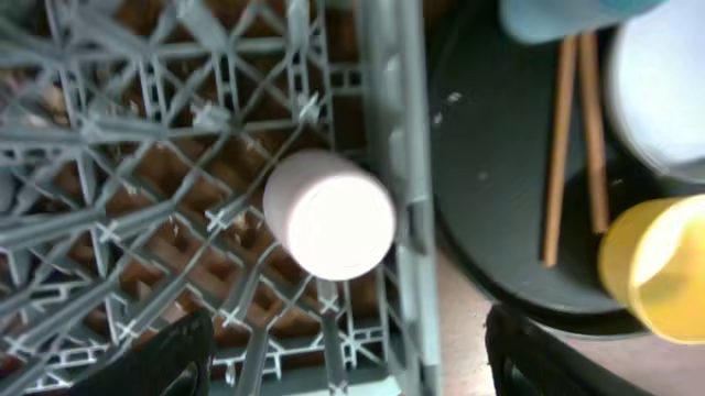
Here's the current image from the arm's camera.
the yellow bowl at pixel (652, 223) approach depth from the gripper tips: 0.164 metres
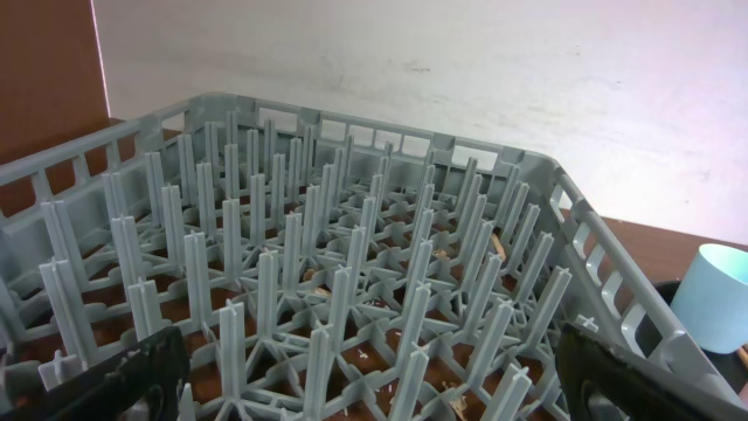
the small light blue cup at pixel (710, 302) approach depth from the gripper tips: 0.201 metres
